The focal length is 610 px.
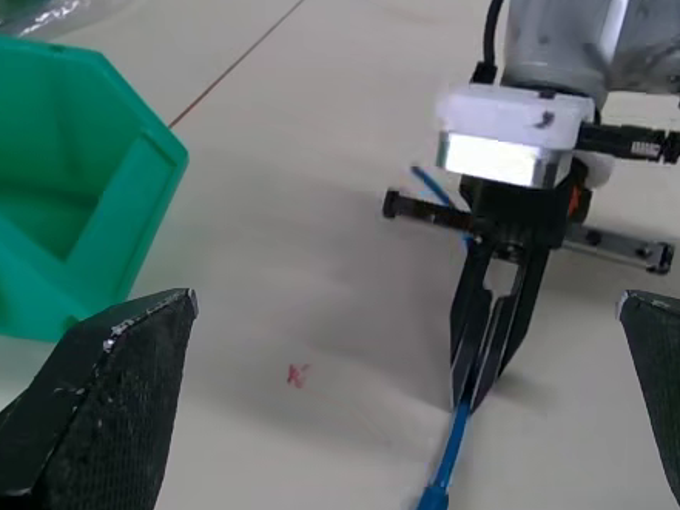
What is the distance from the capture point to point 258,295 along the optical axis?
10.63 inches

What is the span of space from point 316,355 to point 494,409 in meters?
0.075

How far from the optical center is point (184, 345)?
0.096m

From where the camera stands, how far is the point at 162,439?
0.085m

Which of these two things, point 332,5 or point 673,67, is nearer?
point 673,67

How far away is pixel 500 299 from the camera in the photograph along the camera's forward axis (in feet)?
0.825

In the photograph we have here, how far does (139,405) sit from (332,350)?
181 millimetres

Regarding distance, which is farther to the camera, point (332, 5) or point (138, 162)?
point (332, 5)

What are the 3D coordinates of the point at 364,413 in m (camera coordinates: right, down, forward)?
(0.010, 0.062, 0.236)

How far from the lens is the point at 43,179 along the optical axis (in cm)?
30.2

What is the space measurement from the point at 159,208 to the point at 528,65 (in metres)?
0.168

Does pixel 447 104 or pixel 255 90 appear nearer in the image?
pixel 447 104

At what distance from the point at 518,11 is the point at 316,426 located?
19.2cm

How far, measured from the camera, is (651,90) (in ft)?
0.882

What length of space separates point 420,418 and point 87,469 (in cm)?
18.8

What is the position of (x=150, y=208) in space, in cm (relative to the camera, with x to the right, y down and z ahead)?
(-8.3, -2.0, 26.8)

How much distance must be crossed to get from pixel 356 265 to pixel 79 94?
14.7 centimetres

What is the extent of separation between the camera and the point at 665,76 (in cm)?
25.7

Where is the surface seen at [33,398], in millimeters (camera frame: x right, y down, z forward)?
(-32, 15, 63)

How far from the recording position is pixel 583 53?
24.3 cm

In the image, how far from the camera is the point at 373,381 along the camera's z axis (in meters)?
0.247

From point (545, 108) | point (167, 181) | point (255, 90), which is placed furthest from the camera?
point (255, 90)

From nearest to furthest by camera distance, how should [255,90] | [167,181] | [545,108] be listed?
[545,108] < [167,181] < [255,90]
